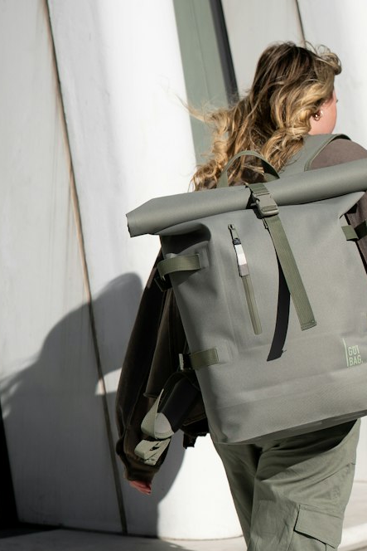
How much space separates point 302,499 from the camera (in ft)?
5.79

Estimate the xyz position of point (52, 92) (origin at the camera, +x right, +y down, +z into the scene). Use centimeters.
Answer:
(-52, -72, 343)

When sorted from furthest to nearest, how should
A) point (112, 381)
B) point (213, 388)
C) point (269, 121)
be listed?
point (112, 381) > point (269, 121) > point (213, 388)

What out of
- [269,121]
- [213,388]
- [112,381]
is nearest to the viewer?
[213,388]

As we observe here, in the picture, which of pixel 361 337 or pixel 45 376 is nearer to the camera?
pixel 361 337

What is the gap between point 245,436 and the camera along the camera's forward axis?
1.63 meters

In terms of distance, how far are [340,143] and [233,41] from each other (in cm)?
295

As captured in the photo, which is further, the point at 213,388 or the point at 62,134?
the point at 62,134

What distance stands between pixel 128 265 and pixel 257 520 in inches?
56.7

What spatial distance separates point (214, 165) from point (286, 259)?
0.52 metres

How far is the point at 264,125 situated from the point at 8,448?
2.21m

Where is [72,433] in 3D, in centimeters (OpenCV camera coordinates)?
(-45, 65, 333)

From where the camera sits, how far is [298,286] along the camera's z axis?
1.63 m

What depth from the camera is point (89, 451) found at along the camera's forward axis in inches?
129

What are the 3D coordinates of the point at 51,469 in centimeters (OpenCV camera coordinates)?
(-56, 82, 344)

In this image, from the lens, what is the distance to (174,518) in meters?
2.94

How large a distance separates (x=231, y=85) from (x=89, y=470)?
252 cm

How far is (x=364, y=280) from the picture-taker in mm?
1733

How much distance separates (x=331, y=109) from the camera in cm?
208

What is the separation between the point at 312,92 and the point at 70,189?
1562 millimetres

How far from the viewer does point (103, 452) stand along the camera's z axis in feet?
10.5

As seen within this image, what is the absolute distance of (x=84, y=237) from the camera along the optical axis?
10.7 feet

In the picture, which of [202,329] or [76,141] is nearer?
[202,329]
